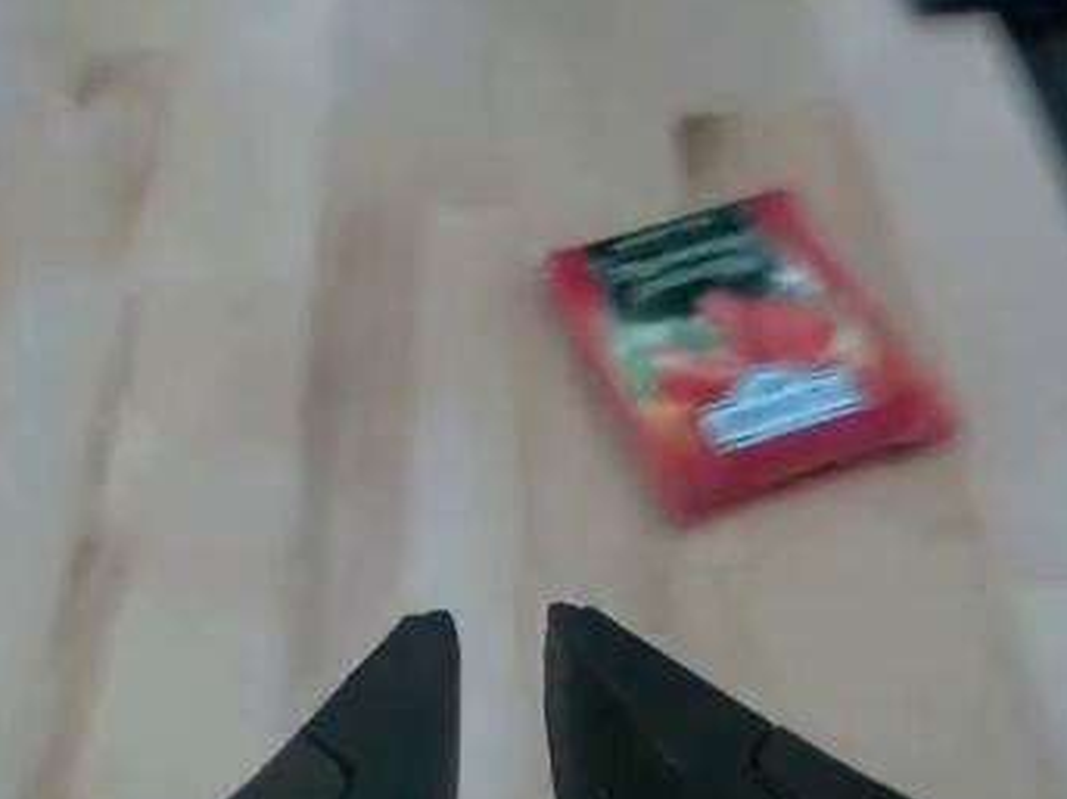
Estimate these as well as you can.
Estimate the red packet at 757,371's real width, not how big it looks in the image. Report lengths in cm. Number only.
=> 6.4
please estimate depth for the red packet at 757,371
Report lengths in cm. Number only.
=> 21.5
